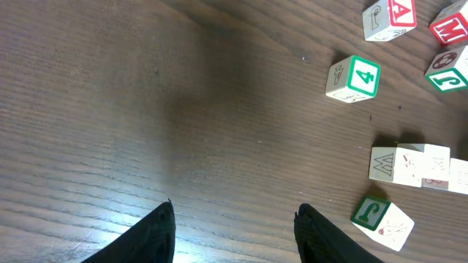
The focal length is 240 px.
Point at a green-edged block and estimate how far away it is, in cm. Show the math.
Position in the image: (373, 207)
Endpoints: (362, 225), (378, 198)
Size in pixels = √((378 - 362)² + (225 - 198)²) = 31 px
Physical size ≈ 2.9 cm
Distance from the camera = focal length × physical size / size in pixels = 240 × 2.9 / 31 = 22.5 cm
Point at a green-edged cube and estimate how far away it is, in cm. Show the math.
Position in the image: (447, 70)
Endpoints: (444, 52), (451, 90)
Size in pixels = √((451 - 444)² + (90 - 52)²) = 39 px
Physical size ≈ 4.0 cm
Distance from the camera = focal length × physical size / size in pixels = 240 × 4.0 / 39 = 24.6 cm
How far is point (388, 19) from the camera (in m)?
0.207
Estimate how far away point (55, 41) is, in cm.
16.9
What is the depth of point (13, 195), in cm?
15.8
